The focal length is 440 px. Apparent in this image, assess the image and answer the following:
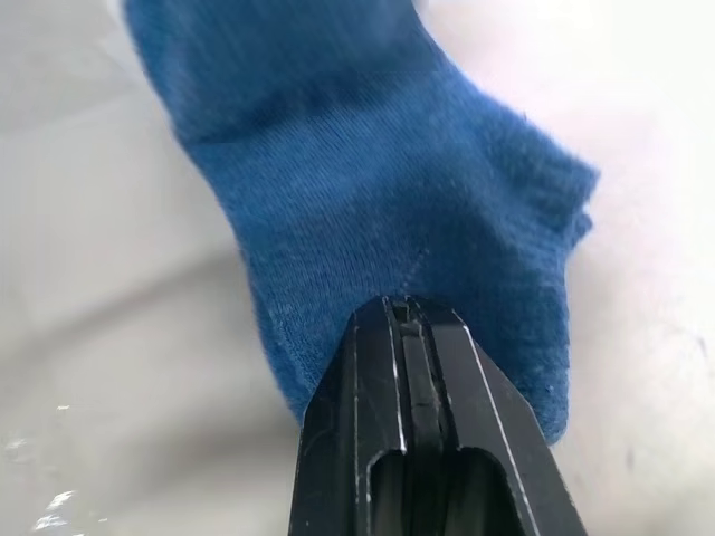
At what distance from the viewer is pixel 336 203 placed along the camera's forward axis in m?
0.098

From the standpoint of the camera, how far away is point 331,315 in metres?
0.095

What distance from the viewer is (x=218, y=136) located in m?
0.106

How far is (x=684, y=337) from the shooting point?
10.3cm

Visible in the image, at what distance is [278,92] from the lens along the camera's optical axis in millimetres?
106

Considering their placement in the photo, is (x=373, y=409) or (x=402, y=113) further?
(x=402, y=113)

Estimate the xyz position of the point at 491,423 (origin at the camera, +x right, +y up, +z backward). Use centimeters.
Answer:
(1.9, -2.1, -5.9)

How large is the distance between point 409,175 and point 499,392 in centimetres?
5.5

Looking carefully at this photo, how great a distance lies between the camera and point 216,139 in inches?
4.16

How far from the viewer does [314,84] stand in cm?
10.7

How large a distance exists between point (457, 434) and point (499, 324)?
0.039m

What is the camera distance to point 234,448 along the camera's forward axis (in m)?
0.097

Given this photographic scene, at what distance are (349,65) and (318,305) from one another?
60 millimetres

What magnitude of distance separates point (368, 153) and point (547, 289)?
0.050 meters

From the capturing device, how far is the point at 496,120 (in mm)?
107

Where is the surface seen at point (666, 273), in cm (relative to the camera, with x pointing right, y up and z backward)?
(7.9, -0.1, -10.9)

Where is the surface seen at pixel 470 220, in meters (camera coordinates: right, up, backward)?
(0.026, 0.010, -0.097)

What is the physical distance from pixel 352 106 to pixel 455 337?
0.065 metres

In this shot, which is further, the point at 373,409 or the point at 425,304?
the point at 425,304

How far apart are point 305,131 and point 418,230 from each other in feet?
0.119
